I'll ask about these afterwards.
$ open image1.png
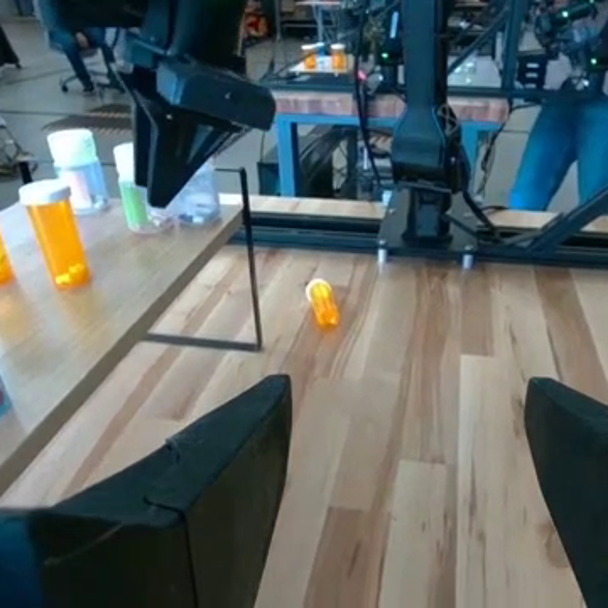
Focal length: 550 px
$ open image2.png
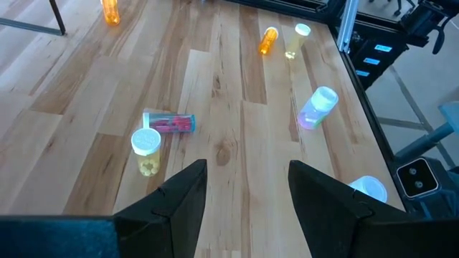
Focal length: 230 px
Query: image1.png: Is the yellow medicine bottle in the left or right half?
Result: Left.
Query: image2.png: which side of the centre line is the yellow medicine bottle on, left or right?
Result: Left.
